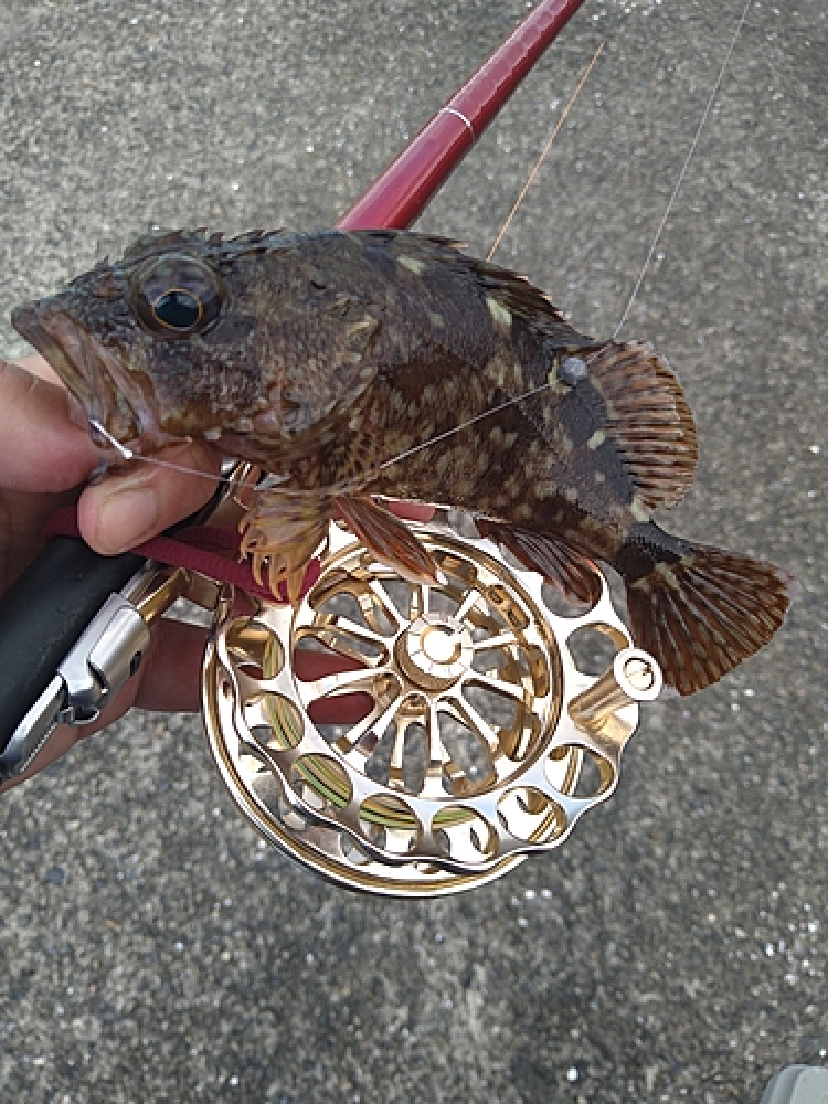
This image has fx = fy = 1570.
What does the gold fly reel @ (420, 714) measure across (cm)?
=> 9.2 centimetres or so.
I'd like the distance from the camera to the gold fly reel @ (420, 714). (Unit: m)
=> About 0.335 metres.
